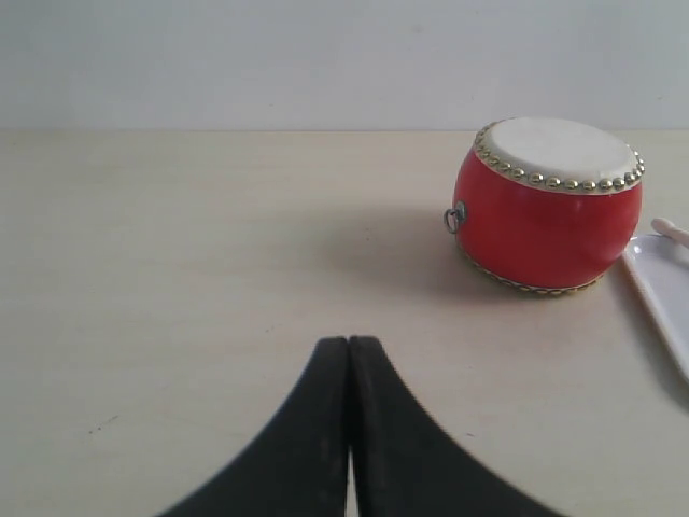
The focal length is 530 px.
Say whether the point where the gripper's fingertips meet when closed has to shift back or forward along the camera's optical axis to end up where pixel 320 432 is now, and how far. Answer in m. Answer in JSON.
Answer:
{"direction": "back", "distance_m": 0.041}

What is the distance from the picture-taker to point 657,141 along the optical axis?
2.212ft

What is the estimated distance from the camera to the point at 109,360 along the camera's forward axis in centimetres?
33.6

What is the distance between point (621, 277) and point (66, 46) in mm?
601

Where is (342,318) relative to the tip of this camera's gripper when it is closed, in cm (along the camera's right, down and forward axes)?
(-0.1, 2.7, 25.5)

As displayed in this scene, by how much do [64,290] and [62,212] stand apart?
0.386ft

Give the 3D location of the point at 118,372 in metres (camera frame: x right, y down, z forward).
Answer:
(-0.137, 0.085, 0.328)

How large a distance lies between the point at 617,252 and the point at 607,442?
0.133 meters

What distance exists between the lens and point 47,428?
294 mm

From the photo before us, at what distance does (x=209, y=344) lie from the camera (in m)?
0.350

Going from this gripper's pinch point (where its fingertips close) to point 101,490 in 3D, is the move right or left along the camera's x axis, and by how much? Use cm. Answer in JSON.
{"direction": "left", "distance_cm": 12.1}

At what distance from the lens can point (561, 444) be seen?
0.295 meters

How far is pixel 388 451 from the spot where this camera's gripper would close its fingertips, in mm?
47

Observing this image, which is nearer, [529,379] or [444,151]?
[529,379]

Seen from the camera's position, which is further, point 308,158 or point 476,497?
point 308,158

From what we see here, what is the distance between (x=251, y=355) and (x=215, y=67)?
0.396 meters

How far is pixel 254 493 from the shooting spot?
0.063 m

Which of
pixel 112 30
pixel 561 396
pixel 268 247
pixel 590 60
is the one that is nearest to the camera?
pixel 561 396

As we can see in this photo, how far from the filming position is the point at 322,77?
635mm

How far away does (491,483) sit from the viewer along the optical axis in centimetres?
6.5

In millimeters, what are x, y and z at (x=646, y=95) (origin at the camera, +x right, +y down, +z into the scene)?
(389, -178, 685)

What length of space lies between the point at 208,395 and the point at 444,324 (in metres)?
0.165

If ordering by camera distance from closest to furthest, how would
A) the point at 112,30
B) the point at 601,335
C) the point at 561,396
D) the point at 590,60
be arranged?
1. the point at 561,396
2. the point at 601,335
3. the point at 112,30
4. the point at 590,60

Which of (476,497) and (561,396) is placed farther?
(561,396)

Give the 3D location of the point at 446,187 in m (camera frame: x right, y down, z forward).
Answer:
(0.108, -0.048, 0.551)

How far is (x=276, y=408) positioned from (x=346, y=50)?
1.458ft

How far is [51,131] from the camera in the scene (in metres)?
0.630
